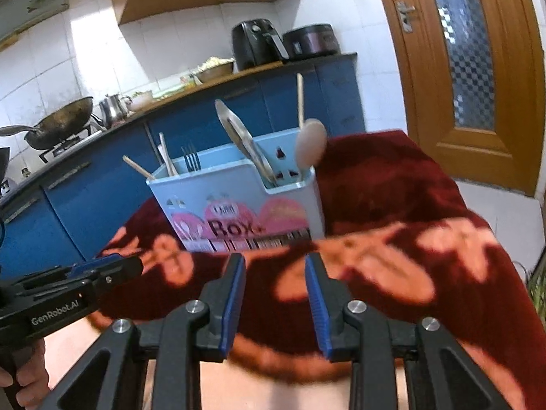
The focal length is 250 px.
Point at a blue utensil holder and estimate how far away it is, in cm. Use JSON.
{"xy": [221, 206], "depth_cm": 25.9}
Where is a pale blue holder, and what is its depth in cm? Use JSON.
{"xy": [226, 175], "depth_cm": 23.8}
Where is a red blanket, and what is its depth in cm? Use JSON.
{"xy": [410, 251], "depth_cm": 20.5}
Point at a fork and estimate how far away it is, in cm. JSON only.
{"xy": [192, 160], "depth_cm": 31.2}
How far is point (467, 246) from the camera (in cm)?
18.1
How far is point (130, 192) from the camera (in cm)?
68.2
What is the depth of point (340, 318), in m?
0.074
